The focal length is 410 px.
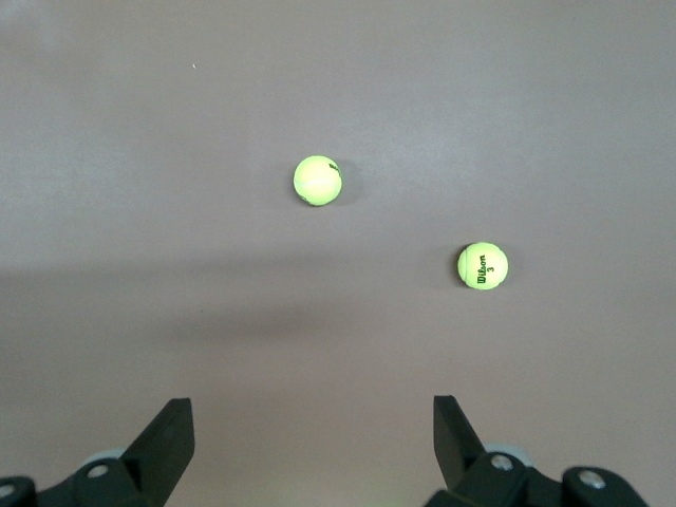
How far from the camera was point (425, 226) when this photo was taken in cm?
61.4

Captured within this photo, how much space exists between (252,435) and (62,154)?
0.53 meters

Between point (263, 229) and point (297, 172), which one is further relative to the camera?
point (263, 229)

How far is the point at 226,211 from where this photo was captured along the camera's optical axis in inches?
24.32

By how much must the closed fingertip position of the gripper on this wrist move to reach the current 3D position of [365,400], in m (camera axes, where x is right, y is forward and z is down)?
(0.052, 0.495, 0.176)

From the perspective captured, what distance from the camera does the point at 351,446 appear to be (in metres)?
0.67

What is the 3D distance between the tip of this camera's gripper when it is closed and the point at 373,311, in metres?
0.48

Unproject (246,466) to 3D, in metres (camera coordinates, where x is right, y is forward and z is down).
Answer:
(-0.158, 0.682, 0.355)

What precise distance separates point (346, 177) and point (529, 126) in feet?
0.90

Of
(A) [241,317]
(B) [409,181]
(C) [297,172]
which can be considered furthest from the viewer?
(A) [241,317]

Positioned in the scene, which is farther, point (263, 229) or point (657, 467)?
point (657, 467)

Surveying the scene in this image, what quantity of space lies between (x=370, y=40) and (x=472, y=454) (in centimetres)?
58.5

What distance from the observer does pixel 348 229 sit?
61.8 centimetres

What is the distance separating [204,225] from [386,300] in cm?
30.1

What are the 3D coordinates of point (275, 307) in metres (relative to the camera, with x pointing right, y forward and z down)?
(-0.102, 0.639, 0.082)

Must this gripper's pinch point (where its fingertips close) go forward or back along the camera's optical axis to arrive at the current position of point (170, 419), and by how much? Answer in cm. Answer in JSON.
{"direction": "back", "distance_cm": 3.2}

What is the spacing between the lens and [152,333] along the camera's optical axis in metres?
0.65

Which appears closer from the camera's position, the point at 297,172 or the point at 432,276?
the point at 297,172

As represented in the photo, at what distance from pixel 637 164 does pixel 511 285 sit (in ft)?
0.82

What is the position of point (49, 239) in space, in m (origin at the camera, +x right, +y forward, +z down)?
(-0.454, 0.630, -0.025)

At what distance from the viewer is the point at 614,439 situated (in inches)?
25.89

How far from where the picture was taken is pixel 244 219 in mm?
619

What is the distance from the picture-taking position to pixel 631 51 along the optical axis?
0.57 meters

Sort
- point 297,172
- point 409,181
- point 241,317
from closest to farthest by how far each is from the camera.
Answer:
1. point 297,172
2. point 409,181
3. point 241,317

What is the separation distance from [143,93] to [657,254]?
2.633 feet

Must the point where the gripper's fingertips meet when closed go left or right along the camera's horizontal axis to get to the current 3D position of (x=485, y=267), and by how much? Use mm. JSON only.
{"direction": "right", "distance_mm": 209}

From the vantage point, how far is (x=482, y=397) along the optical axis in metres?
0.65
